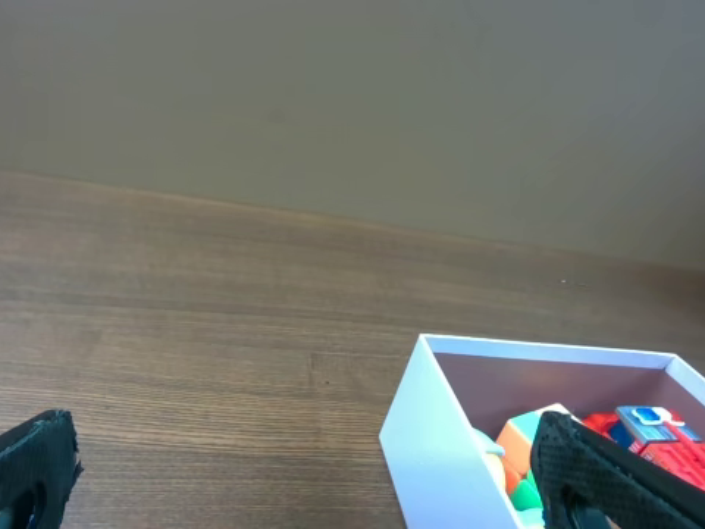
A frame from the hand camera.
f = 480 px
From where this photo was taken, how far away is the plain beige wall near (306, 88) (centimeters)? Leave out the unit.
55.3
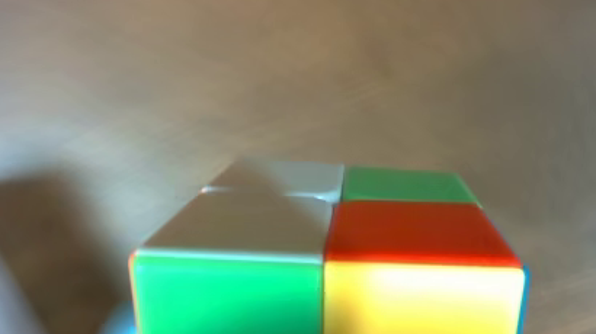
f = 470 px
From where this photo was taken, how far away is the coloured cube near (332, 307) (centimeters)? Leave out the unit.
6.0
